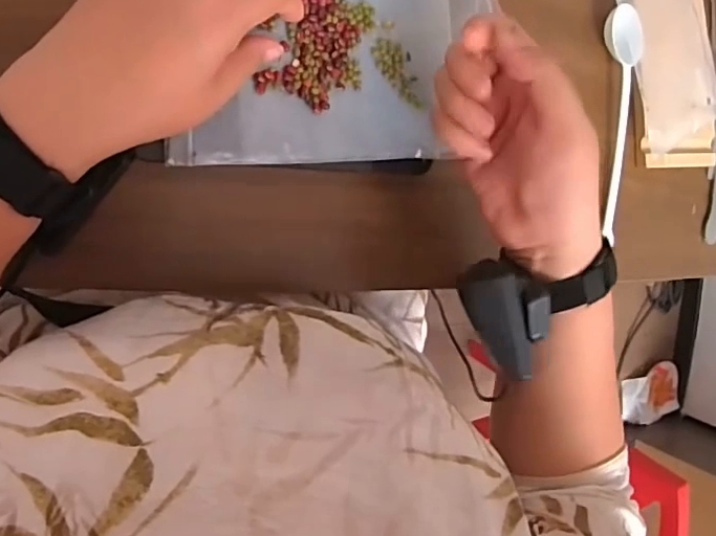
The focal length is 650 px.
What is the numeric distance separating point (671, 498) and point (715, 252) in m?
0.438

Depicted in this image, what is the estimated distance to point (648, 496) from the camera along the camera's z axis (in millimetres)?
866

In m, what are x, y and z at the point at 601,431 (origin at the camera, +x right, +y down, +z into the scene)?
(0.165, 0.109, 0.399)

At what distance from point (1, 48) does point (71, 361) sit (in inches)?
7.47

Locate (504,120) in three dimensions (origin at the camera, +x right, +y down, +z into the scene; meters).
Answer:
(0.088, -0.083, 0.365)

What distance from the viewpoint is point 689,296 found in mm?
1591

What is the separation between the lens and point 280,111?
1.191 feet

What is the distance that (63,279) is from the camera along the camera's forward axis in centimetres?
37.4

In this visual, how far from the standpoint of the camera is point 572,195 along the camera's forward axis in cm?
33.5

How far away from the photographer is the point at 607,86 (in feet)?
1.634

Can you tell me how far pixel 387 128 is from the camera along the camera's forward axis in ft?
1.298

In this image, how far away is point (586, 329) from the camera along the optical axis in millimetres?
371

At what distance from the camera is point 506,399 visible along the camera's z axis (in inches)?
15.59

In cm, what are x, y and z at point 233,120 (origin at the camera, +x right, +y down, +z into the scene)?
(-6.9, -8.3, 35.1)

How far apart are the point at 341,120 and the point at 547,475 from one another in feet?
0.874
